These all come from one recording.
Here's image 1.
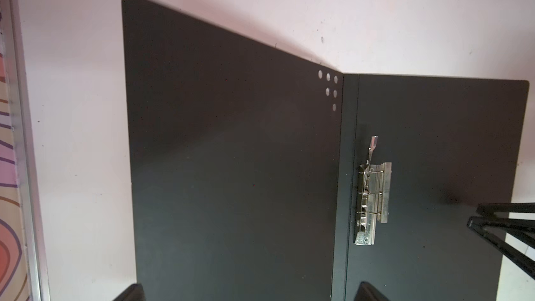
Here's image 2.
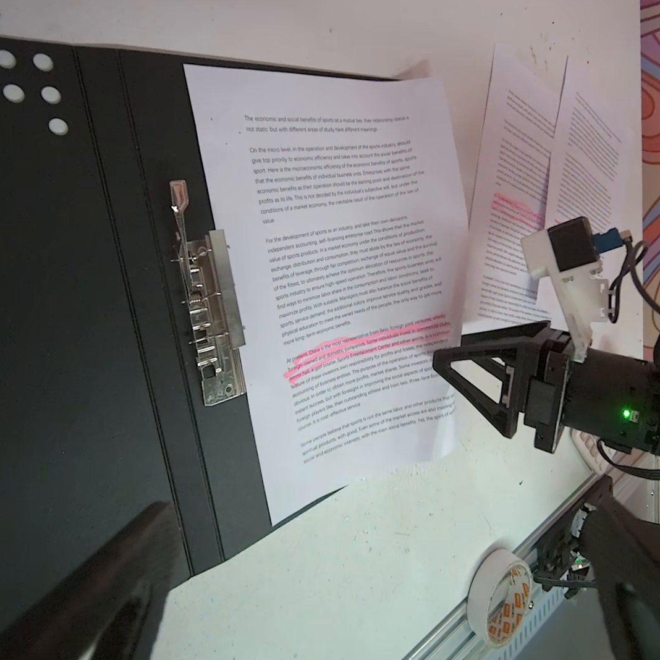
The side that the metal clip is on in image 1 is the right.
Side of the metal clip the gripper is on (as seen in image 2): right
